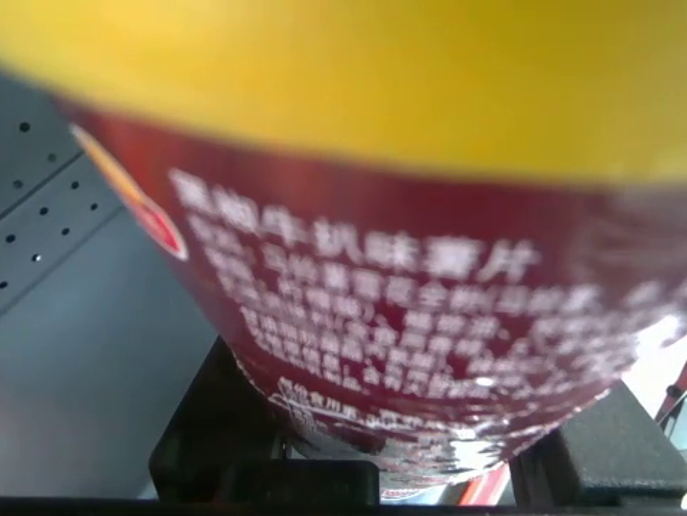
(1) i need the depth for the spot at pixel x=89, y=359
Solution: 31.4 cm.
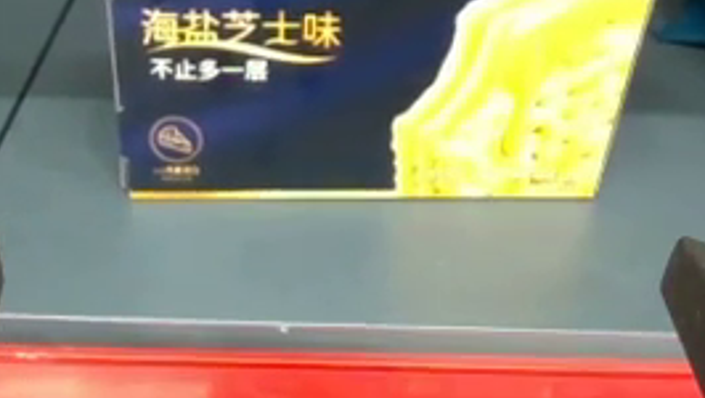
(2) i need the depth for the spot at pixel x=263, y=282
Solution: 25.0 cm.
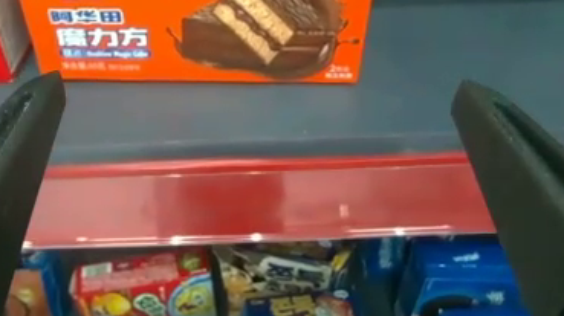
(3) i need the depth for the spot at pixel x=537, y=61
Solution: 29.3 cm.
